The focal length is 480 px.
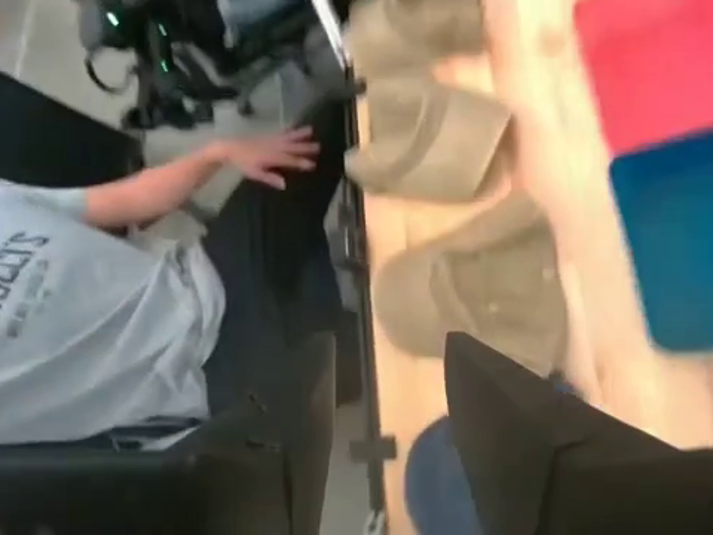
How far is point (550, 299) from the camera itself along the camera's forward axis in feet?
1.645

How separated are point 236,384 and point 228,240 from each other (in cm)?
33.1

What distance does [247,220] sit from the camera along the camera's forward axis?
3.506ft

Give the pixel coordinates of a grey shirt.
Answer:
[40,311]

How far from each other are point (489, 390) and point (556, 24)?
63.2cm

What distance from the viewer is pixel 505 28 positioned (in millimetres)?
618

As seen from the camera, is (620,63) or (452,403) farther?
(620,63)

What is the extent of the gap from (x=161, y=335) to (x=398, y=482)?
1.790ft

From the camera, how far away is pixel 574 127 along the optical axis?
542mm

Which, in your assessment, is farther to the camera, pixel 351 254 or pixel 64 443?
pixel 64 443

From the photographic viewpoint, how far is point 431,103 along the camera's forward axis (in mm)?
575

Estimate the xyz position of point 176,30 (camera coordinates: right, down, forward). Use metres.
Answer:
(-0.312, -0.409, 0.822)

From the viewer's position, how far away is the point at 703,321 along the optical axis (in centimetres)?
42.8

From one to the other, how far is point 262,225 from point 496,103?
0.603 meters

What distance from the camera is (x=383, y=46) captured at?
672mm

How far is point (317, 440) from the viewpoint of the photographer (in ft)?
0.260

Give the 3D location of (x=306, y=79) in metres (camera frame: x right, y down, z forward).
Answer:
(-0.086, -0.326, 0.833)

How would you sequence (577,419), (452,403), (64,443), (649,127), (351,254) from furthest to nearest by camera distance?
(64,443), (351,254), (649,127), (452,403), (577,419)
